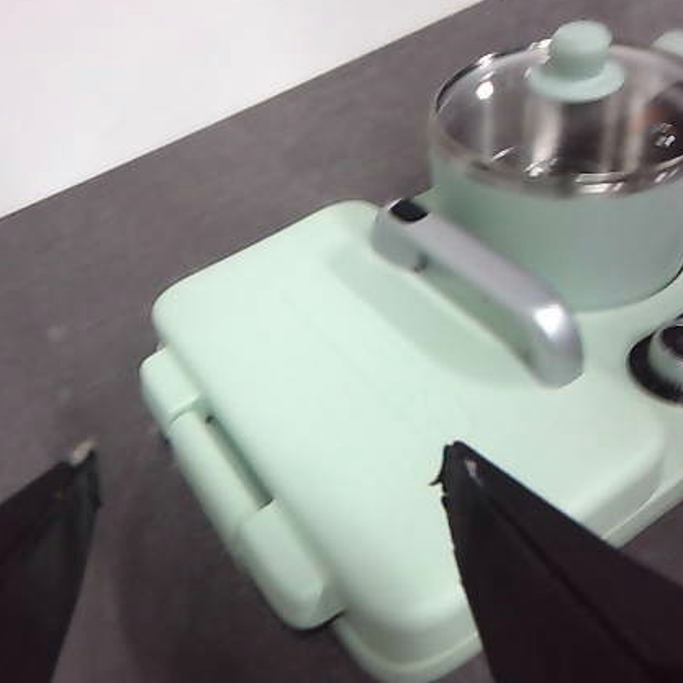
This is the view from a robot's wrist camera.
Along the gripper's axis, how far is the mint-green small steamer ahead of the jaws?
10.4 inches.
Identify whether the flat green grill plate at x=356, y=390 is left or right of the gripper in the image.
Right.
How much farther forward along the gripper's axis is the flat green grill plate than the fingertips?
9.1 inches.
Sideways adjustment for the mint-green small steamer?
Right: 6.5 inches.
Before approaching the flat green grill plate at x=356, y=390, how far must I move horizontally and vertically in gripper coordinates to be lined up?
Right: 1.7 inches; down: 4.3 inches.
